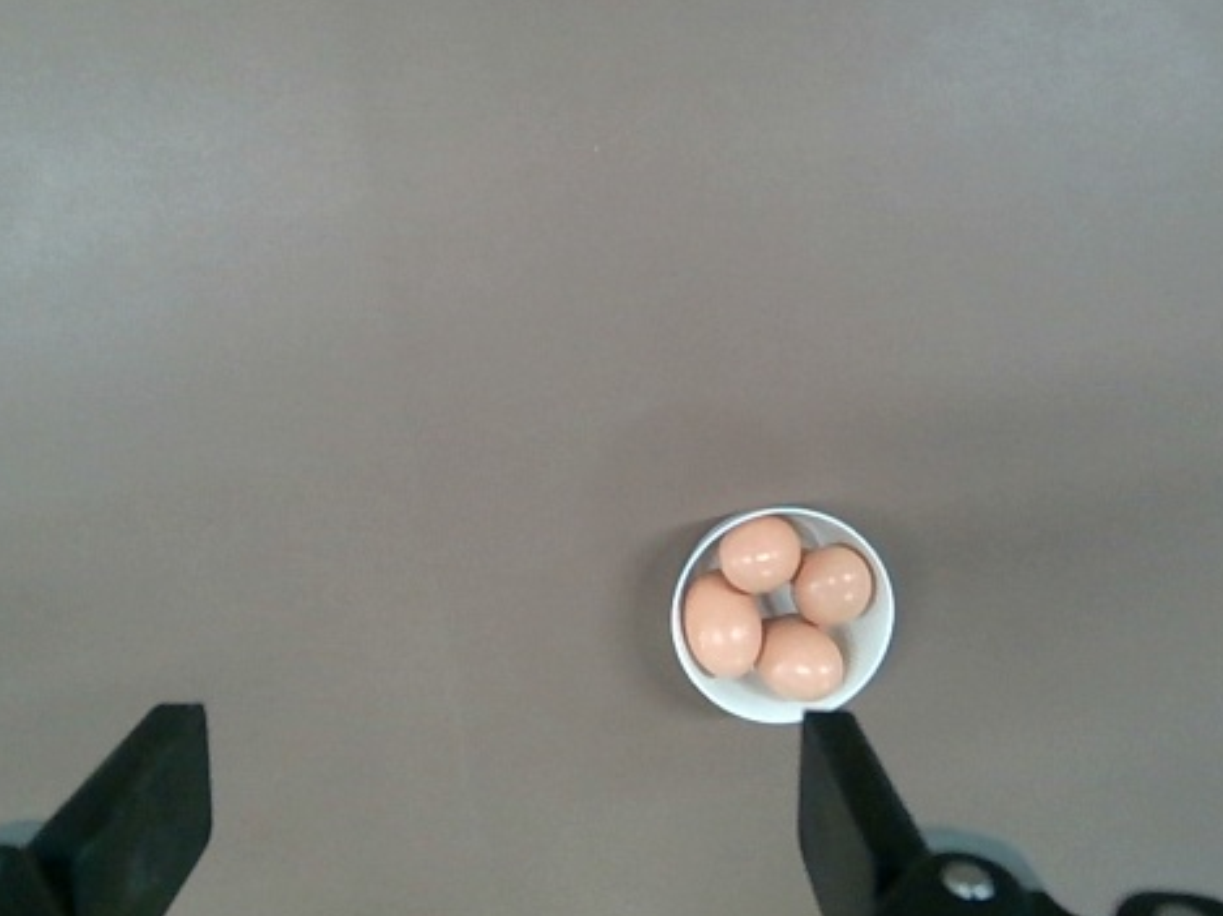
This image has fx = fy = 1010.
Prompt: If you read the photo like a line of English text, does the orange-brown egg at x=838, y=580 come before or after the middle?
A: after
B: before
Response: A

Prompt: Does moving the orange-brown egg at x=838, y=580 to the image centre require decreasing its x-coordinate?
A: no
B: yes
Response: B

